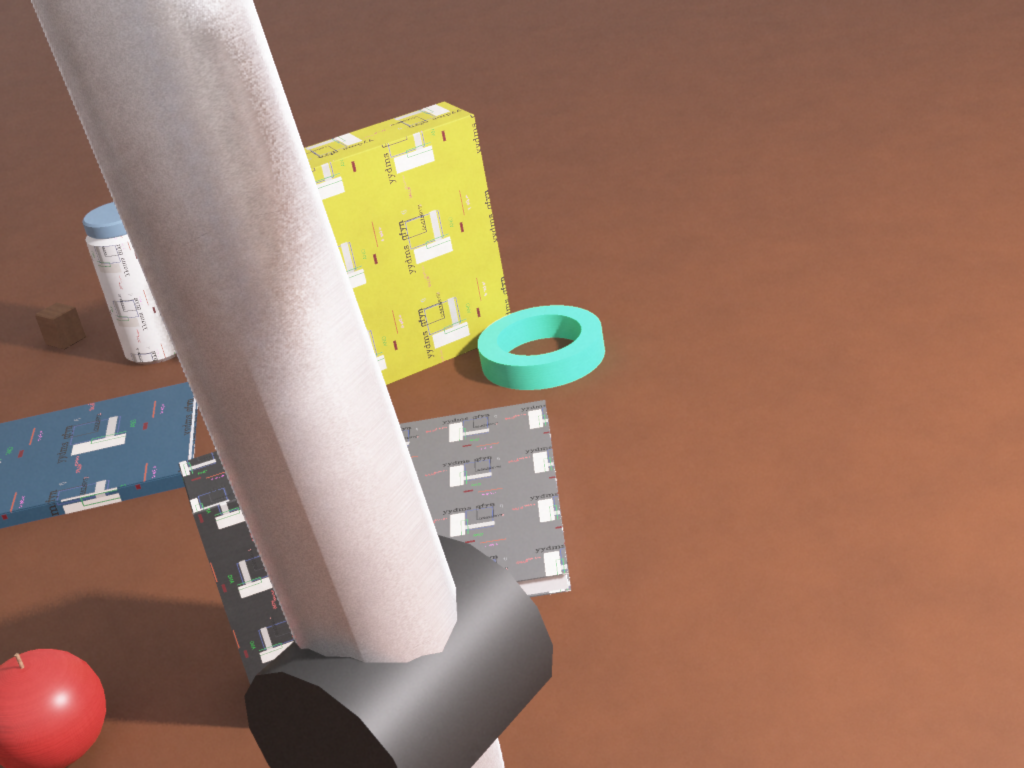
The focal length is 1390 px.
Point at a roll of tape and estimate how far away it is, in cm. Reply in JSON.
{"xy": [547, 364], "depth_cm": 117.9}
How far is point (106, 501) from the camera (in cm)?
114.1
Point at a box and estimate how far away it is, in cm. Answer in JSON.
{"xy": [414, 234], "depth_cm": 120.0}
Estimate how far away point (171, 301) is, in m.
0.543
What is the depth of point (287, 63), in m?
2.251
